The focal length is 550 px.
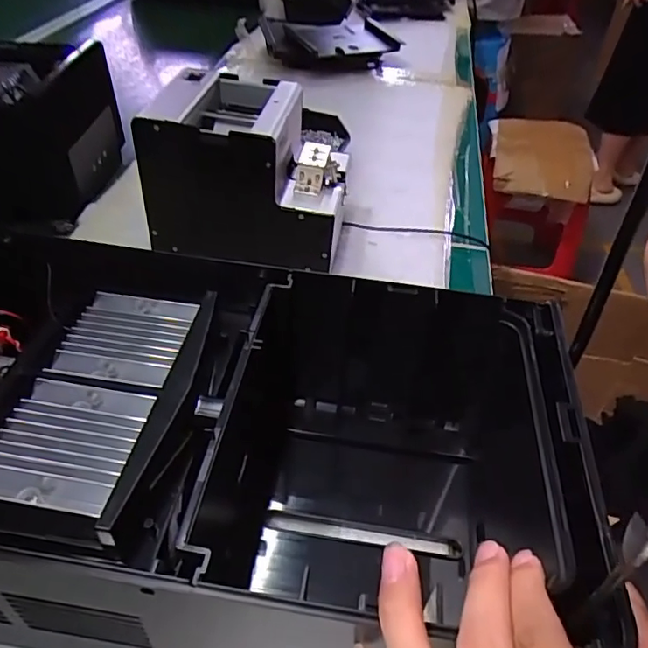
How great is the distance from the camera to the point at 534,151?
1.497m

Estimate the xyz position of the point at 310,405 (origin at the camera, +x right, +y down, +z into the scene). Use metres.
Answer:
(-0.010, 0.060, 0.408)

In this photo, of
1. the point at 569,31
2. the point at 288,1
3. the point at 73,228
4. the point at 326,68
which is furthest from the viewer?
the point at 569,31

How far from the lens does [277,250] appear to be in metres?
0.528

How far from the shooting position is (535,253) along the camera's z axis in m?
1.914

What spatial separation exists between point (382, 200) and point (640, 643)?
55.4cm

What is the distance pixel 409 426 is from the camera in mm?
405

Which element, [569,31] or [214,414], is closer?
[214,414]

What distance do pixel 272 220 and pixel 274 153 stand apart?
0.209 feet

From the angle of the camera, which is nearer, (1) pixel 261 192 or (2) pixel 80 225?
(1) pixel 261 192

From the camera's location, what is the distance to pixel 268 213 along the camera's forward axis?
19.75 inches

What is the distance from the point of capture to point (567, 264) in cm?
156.7

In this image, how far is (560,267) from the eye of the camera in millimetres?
1566

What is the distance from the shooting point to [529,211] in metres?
1.905

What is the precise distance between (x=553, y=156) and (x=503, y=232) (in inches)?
18.34

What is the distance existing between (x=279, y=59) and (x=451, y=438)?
32.14 inches

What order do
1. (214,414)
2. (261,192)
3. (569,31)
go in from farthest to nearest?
(569,31), (261,192), (214,414)

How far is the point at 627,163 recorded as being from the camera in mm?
2091

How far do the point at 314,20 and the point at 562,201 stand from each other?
759mm

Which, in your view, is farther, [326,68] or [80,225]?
[326,68]

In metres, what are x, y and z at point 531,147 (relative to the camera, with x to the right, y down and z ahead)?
(0.567, -0.483, 1.512)

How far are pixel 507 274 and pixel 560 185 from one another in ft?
1.380

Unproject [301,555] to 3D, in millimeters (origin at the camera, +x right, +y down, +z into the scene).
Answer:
(-14, 141, 336)
